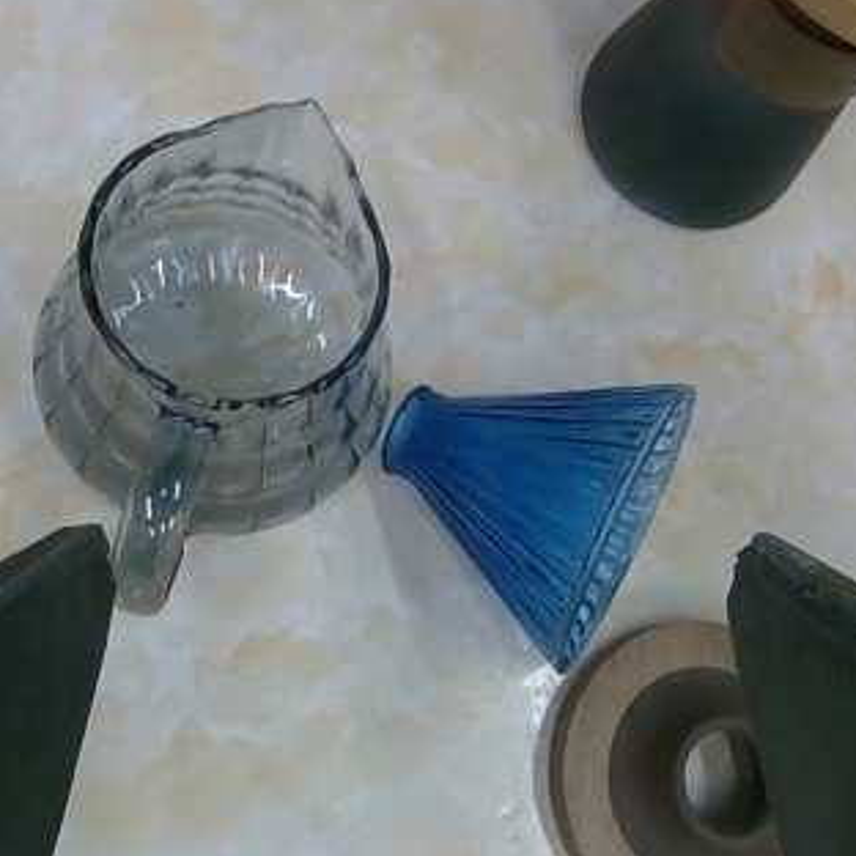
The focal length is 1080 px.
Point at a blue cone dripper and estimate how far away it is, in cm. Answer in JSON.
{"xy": [547, 484], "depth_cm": 30.5}
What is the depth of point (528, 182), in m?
0.400
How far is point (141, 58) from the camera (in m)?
0.377
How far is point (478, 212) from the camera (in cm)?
39.2
